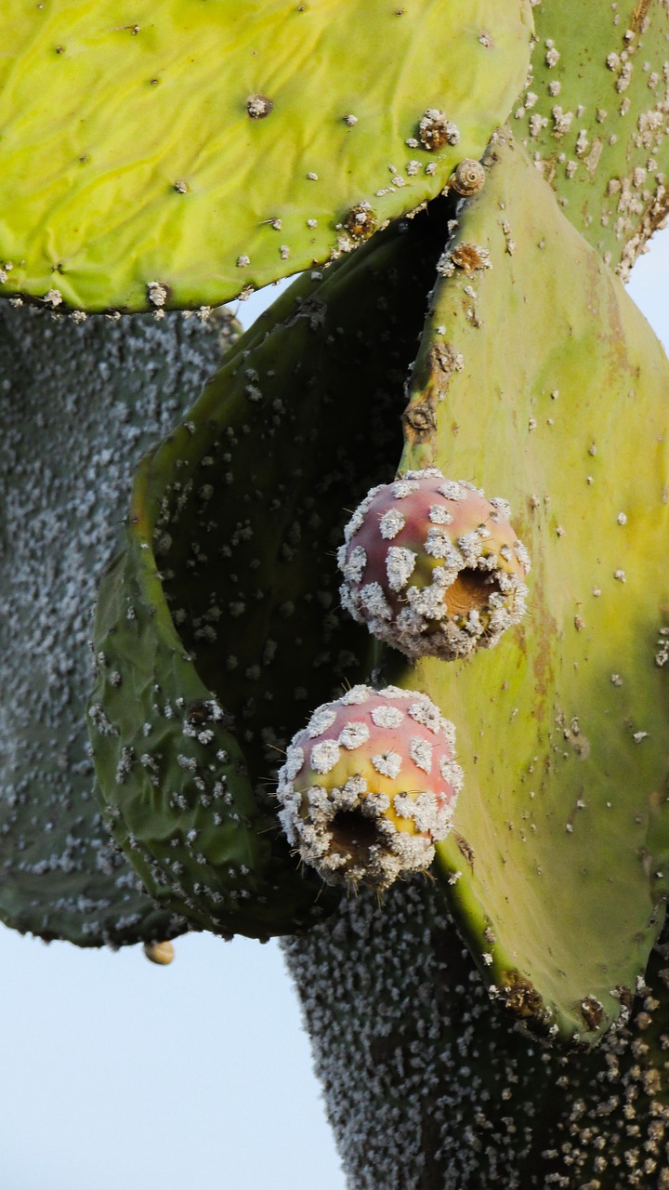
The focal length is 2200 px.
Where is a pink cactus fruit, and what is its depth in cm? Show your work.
Pixel: (369, 786)
Endpoints: (334, 883), (407, 691)
Size in pixels = √((407 − 334)² + (883 − 691)²) = 205 px
True size ≈ 5.5 cm
Depth = focal length × true size / size in pixels = 2200 × 5.5 / 205 = 59.0 cm
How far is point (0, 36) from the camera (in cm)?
60.9
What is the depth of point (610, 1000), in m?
0.71
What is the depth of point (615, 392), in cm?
77.1
